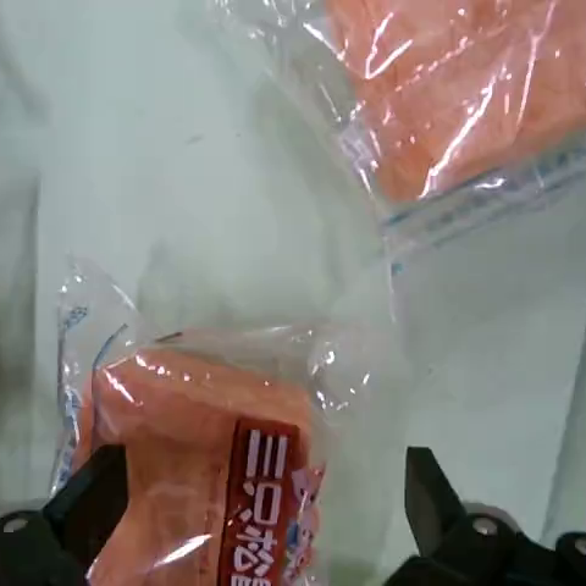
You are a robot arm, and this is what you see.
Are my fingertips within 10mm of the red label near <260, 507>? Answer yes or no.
no
